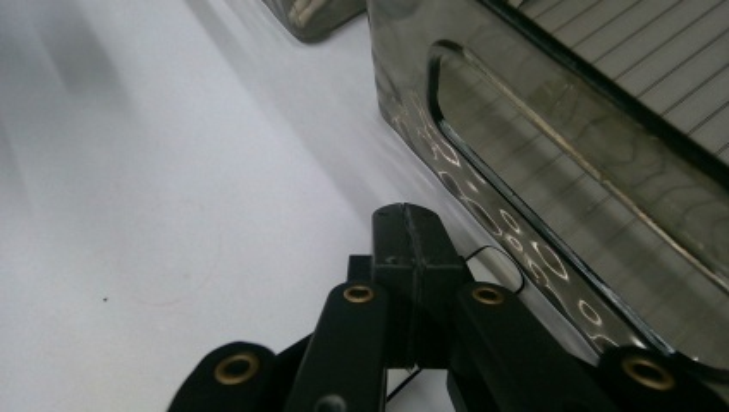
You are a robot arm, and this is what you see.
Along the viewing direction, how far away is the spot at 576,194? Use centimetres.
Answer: 12.4 centimetres.
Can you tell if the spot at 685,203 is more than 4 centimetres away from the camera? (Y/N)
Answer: Y.
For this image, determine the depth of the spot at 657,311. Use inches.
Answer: 4.3 inches.
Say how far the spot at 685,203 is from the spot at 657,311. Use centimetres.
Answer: 7.9 centimetres.
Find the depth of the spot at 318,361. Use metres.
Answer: 0.054 metres.
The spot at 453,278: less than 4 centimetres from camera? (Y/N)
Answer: N.
